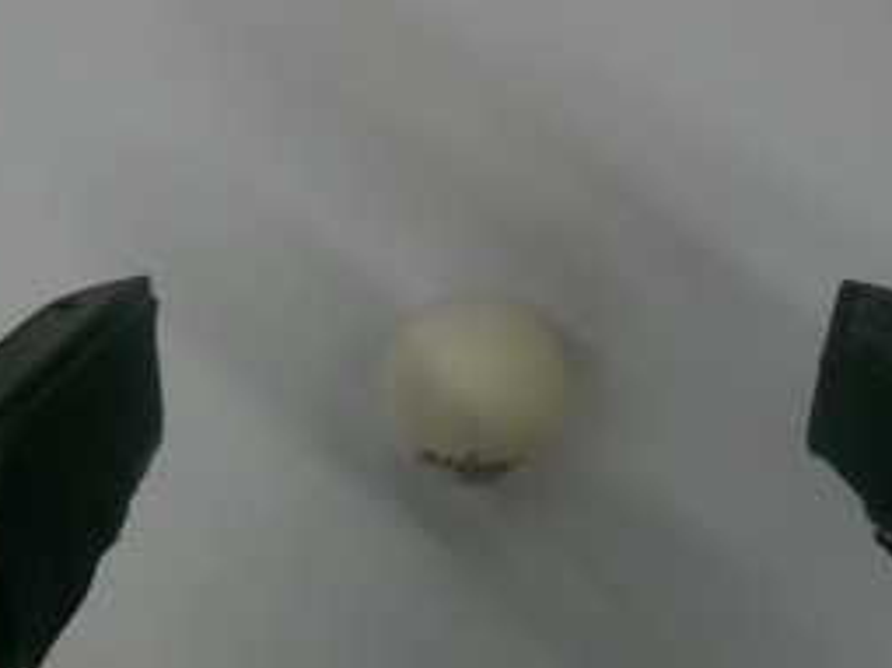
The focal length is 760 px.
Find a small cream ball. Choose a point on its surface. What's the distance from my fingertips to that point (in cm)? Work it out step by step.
Where the fingertips would meet: pixel (468, 320), depth ≈ 11.2 cm
Small cream ball: pixel (477, 393), depth ≈ 14.5 cm
Ahead = object depth − fingertip depth = 14.5 − 11.2 = 3.3 cm
Right of the fingertips ≈ 0.4 cm
Down from the fingertips ≈ 1.6 cm
Total distance = √(ahead² + right² + down²) = √(3.3² + 0.4² + 1.6²) = 3.7 cm
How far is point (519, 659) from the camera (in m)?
0.167
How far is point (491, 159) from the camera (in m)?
0.201
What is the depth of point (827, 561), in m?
0.172
